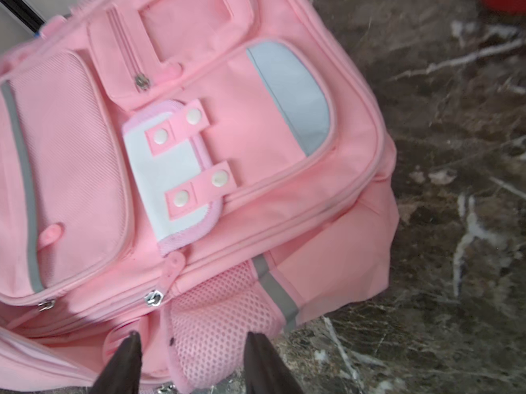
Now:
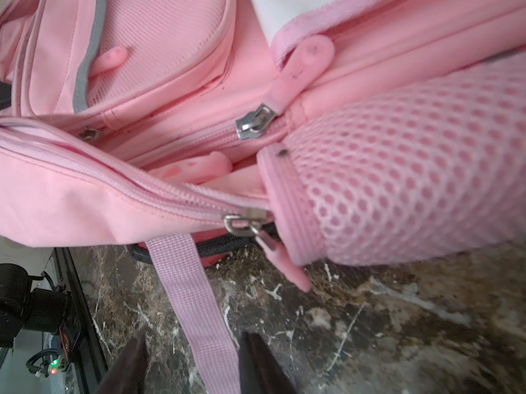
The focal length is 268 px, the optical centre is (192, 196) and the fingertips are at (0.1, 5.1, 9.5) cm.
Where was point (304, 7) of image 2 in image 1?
[170, 230]
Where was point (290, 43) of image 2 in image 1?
[165, 251]
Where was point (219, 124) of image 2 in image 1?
[134, 295]
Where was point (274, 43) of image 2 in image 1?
[158, 244]
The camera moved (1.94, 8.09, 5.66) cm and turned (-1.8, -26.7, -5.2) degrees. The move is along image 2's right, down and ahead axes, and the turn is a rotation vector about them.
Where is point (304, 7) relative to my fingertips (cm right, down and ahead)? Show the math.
In image 1: (170, 230)
Lens distortion: small
With the camera's turn undone = (170, 230) rotated by (1.8, 26.7, 5.2) degrees = (297, 227)
Shift in y = 227 − 7 = 220 px
Pixels from centre = 227 − 196 = 31 px
Depth = (focal length × move down − pixels from centre × move ahead) ÷ shift = (268 × 8.09 − 31 × 5.66) ÷ 220 = (2168.12 − 175.46) ÷ 220 = 1992.66 ÷ 220 = 9.1 cm
Right of the camera ≈ 3.8 cm
Down from the camera ≈ -6.0 cm
Offset = (right, down, depth) − fingertips = (3.8, -6.0, 9.1) − (0.1, 5.1, 9.5) = (3.7, -11.1, -0.4) cm
Would closing now pinch that exact spot? no
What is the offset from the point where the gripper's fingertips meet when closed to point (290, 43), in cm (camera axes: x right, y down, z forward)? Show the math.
In image 1: (165, 251)
Lens distortion: small, but non-square pixels can throw off triangulation
Estimated depth ≈ 9.9 cm
Right of the camera ≈ 3.6 cm
Down from the camera ≈ -5.3 cm
Offset = (right, down, depth) − fingertips = (3.6, -5.3, 9.9) − (0.1, 5.1, 9.5) = (3.5, -10.4, 0.4) cm
Would closing now pinch that exact spot? no
